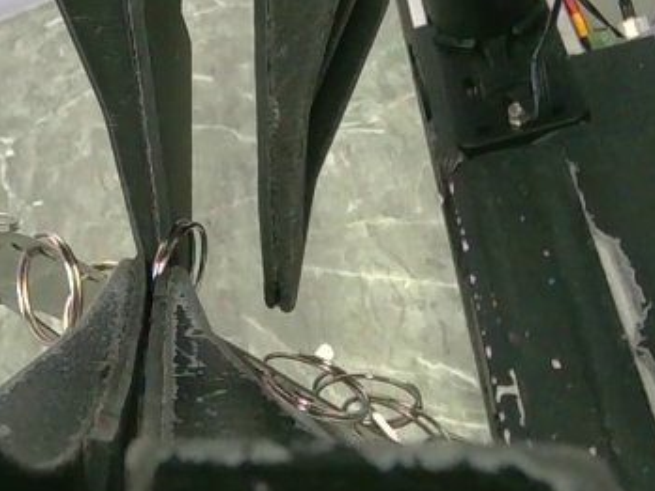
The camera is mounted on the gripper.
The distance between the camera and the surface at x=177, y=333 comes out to 10.4 cm.
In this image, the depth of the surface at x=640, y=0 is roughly 49.0 cm.
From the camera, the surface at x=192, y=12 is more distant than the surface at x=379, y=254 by 17.9 cm.
